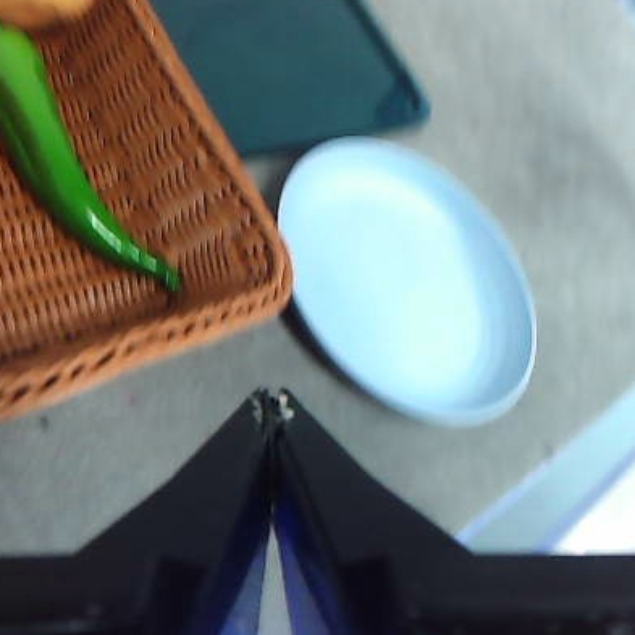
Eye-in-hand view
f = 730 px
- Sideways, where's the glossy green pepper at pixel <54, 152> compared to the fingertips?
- Left: 4.1 in
